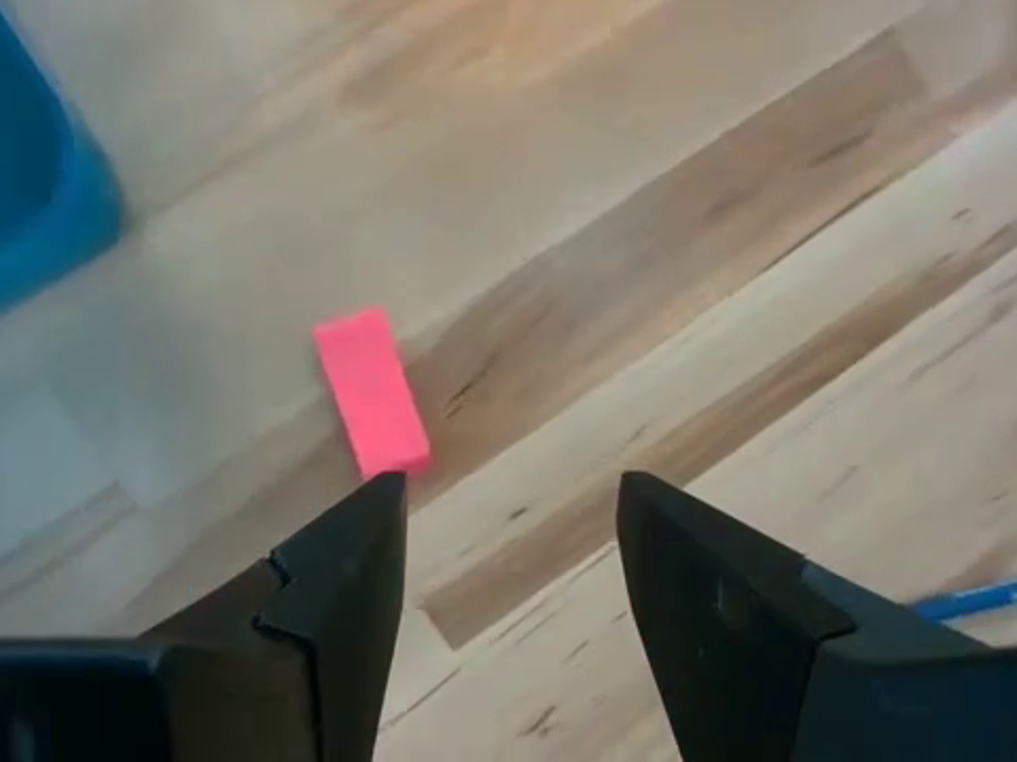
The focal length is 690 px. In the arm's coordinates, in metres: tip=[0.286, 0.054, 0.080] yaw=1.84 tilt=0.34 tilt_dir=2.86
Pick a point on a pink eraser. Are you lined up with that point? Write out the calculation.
Pink eraser: pixel (369, 390)
Going straight down, the gripper lands at: (437, 432)
Offset right in the image ≈ -0.020 m
Offset up in the image ≈ 0.013 m
Image right, in the arm's axes = (cos(yaw), sin(yaw)) = (cos(1.84), sin(1.84)) = (-0.266, 0.964)
Image up, in the arm's axes = (-sin(yaw), cos(yaw)) = (-0.964, -0.266)
Move = offset right * image right + offset up * image up = -0.020 * (-0.266, 0.964) + 0.013 * (-0.964, -0.266) = (-0.007, -0.023) m
New position = tip + move = (0.286, 0.054) + (-0.007, -0.023) = (0.279, 0.031) m
Length of the move = sqrt((-0.007)^2 + (-0.023)^2) = 0.024 m
Lined up (within 0.02 m)? 0.024 >= 0.02, so no
